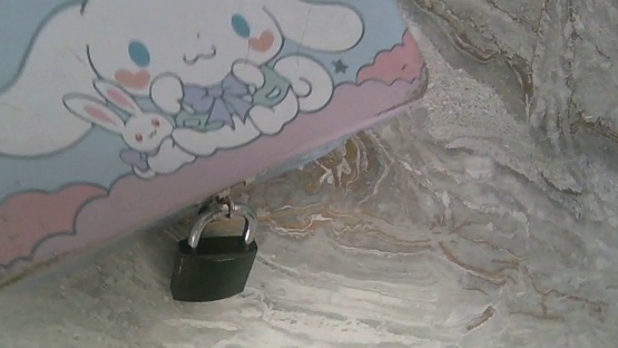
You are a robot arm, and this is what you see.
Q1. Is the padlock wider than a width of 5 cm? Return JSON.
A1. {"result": false}

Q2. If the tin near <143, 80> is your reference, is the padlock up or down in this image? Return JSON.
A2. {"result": "down"}

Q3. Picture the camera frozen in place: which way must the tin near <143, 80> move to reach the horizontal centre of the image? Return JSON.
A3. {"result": "right"}

